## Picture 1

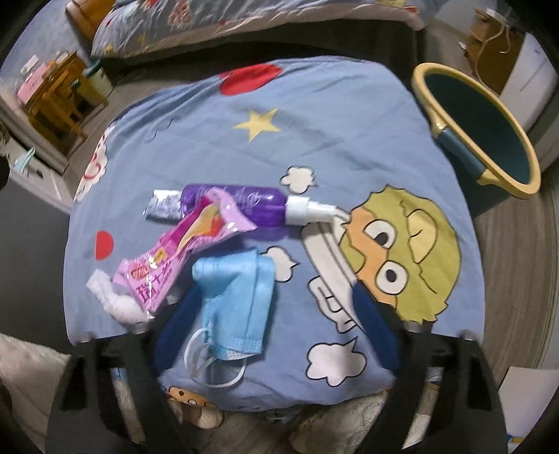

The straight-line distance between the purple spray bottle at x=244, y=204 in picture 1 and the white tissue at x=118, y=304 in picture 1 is 135 mm.
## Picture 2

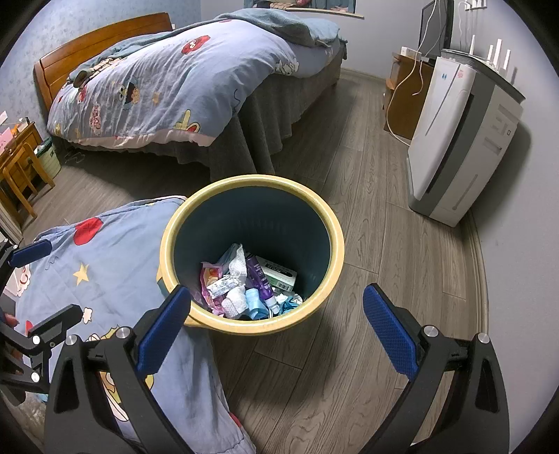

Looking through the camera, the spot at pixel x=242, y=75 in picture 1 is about 243 mm away.
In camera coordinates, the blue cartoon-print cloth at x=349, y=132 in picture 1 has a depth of 197 mm.
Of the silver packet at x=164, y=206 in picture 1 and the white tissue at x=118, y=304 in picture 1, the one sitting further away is the silver packet.
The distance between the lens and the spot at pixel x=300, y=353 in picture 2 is 417 mm.
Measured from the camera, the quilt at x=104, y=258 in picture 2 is 290 mm away.
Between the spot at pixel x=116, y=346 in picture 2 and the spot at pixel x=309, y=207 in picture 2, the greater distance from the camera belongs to the spot at pixel x=309, y=207 in picture 2.
